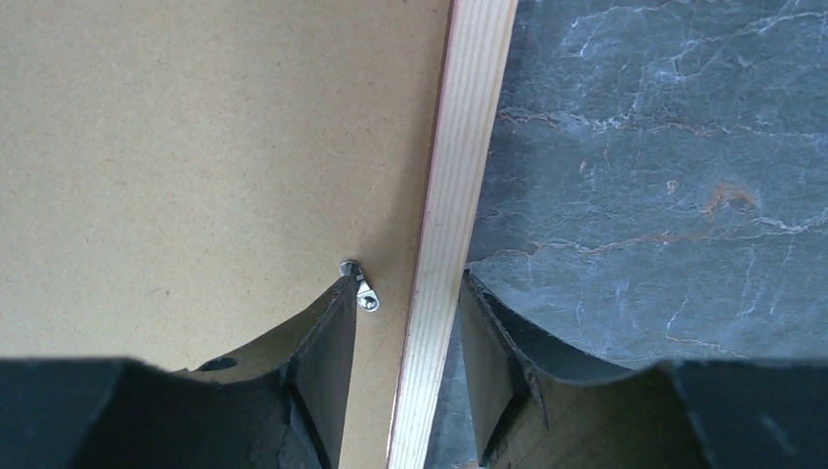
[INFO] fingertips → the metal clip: 0.025 metres
